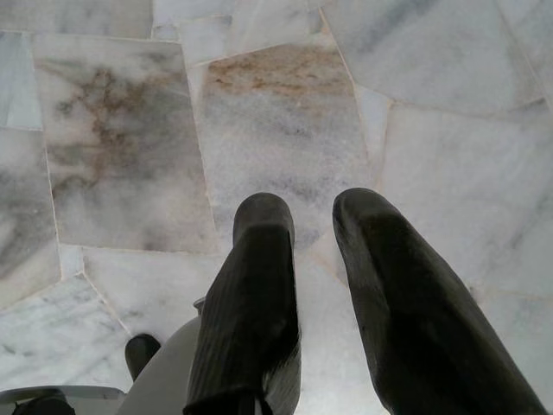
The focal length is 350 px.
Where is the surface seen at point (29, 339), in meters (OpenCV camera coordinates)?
(-0.485, 0.265, 0.680)

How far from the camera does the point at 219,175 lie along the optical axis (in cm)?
67.8

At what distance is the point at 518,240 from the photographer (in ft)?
2.11

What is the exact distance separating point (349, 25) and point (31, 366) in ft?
3.00

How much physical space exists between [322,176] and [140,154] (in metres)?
0.36

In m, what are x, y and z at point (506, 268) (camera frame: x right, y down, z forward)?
(0.423, 0.118, 0.640)

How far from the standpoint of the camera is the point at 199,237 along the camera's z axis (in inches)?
26.41

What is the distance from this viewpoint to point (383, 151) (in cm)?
66.4

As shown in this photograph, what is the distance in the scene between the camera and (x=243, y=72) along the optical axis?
69.3 centimetres

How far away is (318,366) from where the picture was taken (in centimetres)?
64.1

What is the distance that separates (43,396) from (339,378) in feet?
1.52

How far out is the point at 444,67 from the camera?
672 millimetres

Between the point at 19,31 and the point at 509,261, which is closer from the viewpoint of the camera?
the point at 509,261

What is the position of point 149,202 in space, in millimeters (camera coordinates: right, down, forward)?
(-250, -3, 683)

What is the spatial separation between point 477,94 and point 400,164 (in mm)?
202

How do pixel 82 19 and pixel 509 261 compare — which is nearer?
pixel 509 261

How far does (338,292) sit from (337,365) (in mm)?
132

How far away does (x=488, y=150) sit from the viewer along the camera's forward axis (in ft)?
2.15

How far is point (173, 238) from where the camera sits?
2.209 ft

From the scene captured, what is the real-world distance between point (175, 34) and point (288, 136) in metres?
0.32
